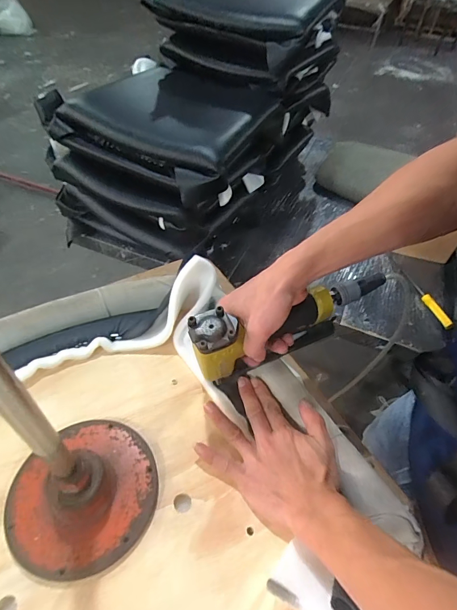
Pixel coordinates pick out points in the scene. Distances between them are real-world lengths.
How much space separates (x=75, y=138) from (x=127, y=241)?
0.310 m

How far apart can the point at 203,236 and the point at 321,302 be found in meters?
0.599

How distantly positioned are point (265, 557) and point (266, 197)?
1205 mm

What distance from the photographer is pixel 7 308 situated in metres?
1.865

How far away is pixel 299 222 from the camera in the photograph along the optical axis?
1287mm

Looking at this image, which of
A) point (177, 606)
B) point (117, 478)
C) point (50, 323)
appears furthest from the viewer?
point (50, 323)

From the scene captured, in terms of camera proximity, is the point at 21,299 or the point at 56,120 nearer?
the point at 56,120

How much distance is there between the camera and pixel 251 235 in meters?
1.206

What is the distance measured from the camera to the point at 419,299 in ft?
3.459

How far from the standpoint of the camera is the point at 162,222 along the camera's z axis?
926mm

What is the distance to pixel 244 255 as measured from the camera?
45.65 inches

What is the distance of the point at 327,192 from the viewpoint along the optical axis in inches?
56.63

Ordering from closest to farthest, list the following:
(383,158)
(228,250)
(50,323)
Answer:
(50,323), (228,250), (383,158)

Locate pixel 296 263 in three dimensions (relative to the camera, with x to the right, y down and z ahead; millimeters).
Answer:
(70, -43, 373)

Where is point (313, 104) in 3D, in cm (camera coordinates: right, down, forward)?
(29.8, -70.7, 124.7)

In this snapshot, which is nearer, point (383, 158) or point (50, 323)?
point (50, 323)

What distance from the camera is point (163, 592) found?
1.129ft

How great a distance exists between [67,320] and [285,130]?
0.886 m

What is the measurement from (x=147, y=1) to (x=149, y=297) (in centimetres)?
109.6

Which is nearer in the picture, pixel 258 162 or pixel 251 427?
pixel 251 427

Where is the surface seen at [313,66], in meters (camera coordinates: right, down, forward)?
(0.267, -0.756, 1.114)

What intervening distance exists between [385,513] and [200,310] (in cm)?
31.1

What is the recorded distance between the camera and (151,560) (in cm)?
35.9
